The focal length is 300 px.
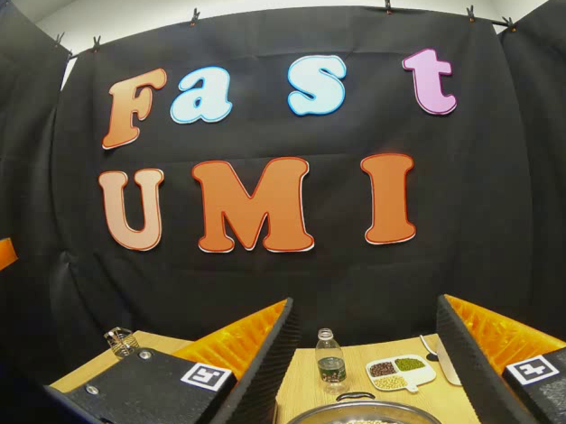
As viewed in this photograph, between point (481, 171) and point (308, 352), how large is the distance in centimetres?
89.3

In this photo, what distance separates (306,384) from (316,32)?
129.9 cm

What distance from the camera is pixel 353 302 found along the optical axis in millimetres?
883

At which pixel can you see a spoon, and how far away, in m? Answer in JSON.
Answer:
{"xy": [431, 354], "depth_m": 0.643}

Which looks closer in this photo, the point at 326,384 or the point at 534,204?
the point at 326,384

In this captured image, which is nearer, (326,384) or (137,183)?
(326,384)

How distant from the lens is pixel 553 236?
0.64 metres

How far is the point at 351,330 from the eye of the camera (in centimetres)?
88.8

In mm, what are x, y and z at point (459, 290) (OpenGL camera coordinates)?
(582, -331, -829)

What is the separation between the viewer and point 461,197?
0.83 meters

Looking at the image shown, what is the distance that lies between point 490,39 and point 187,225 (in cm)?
148.3

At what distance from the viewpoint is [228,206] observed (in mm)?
887

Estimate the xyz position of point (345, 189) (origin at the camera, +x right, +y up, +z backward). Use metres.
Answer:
(0.191, 0.077, -0.872)

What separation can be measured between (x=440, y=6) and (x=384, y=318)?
6.733 ft

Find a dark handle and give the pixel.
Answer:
(356, 396)

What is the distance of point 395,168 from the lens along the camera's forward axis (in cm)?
84.8

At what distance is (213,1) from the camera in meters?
1.30

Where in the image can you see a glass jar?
(119, 339)

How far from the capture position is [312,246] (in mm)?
885

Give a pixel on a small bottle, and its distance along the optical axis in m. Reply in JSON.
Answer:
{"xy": [329, 363], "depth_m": 0.547}
